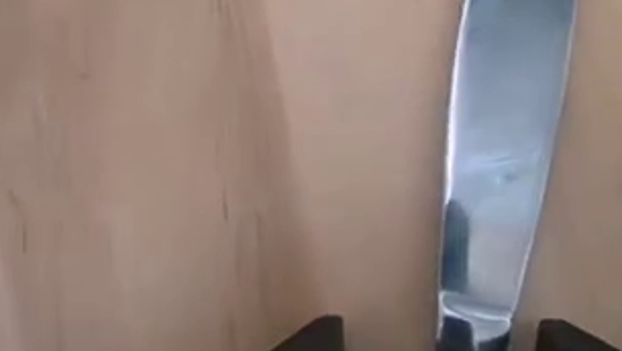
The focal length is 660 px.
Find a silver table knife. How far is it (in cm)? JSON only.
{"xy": [519, 13], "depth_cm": 11.1}
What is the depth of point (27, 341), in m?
0.109
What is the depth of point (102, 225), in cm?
11.0
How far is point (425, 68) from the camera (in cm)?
11.2
